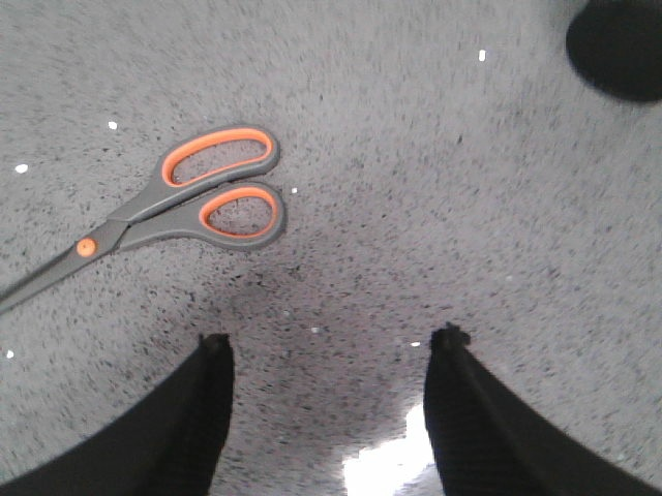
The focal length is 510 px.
Taken left-right from the claw, the scissors is located 9.8 centimetres left.
Measured along the approach axis, the fingertips are short of the scissors by 19.2 centimetres.
